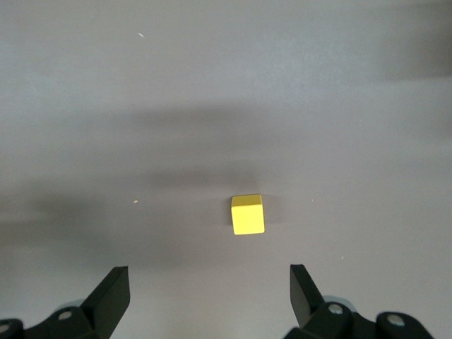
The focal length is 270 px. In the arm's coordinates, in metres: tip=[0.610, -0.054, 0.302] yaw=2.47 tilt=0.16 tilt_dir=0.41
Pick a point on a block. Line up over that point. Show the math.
Block: at (247, 215)
Spot straight below the gripper: (233, 159)
Gap right in the picture ≈ 0.024 m
Gap up in the picture ≈ -0.082 m
Picture right, in the arm's axes = (cos(yaw), sin(yaw)) = (cos(2.47), sin(2.47)) = (-0.783, 0.622)
Picture up, in the arm's axes = (-sin(yaw), cos(yaw)) = (-0.622, -0.783)
Move = gap right · picture right + gap up · picture up = 0.024 · (-0.783, 0.622) + (-0.082) · (-0.622, -0.783) = (0.032, 0.079) m
New position = tip + move = (0.610, -0.054) + (0.032, 0.079) = (0.642, 0.025) m
Distance to move = √(0.032² + 0.079²) = 0.085 m
Lined up before moving (within 0.02 m)? 0.085 ≥ 0.02, so no
